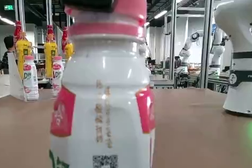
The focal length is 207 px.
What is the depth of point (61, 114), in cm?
9.9
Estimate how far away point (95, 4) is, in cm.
9.1
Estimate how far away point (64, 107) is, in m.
0.099
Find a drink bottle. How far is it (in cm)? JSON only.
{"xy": [105, 144], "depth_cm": 9.5}
